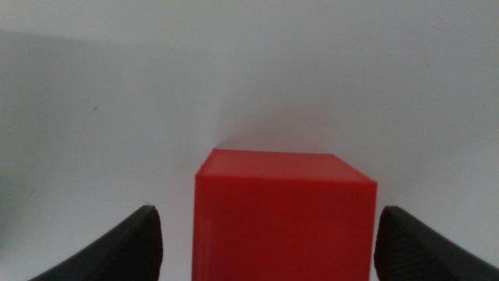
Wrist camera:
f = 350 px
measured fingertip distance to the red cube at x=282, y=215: 0.03 metres
